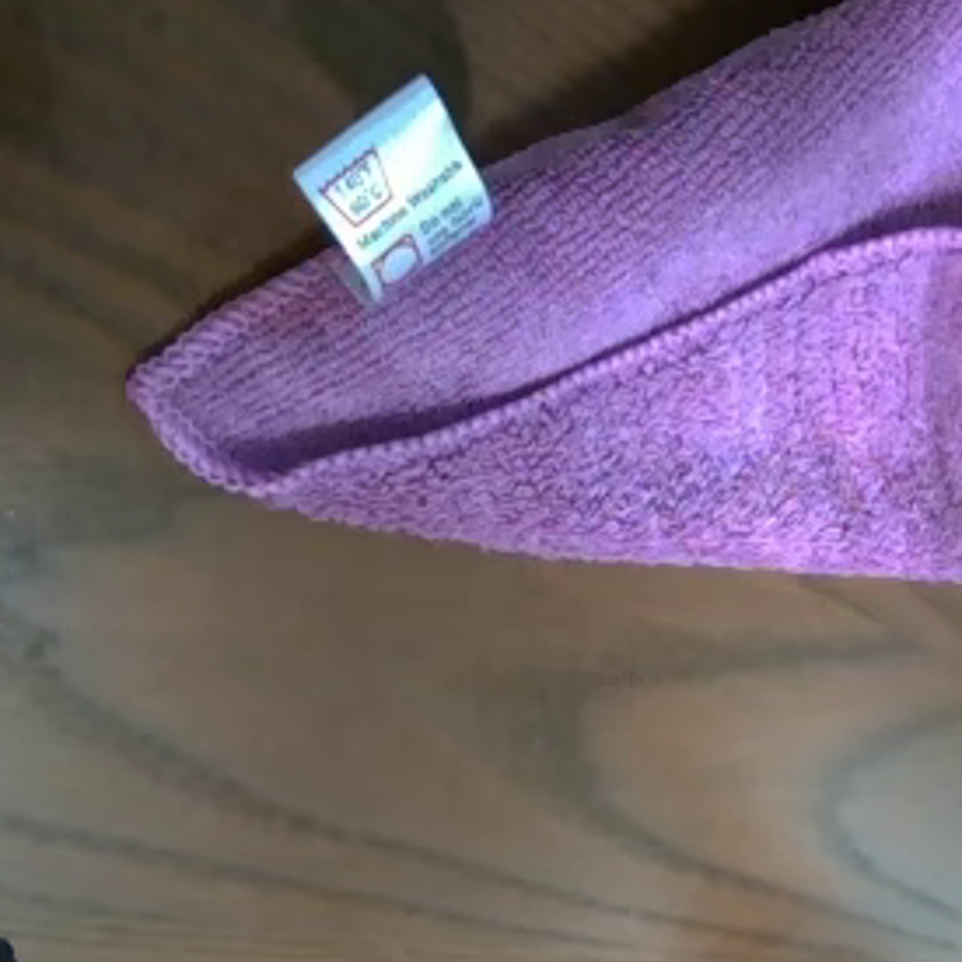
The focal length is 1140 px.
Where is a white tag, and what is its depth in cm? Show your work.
Pixel: (390, 180)
Opposite edges: (332, 231), (460, 145)
Size in pixels = sqrt((460 - 332)^2 + (231 - 145)^2) = 154 px
Real size ≈ 2.0 cm
Depth = focal length * real size / size in pixels = 1140 * 2.0 / 154 = 14.8 cm
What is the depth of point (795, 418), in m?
0.22
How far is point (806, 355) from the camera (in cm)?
21.3
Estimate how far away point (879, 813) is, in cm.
30.5
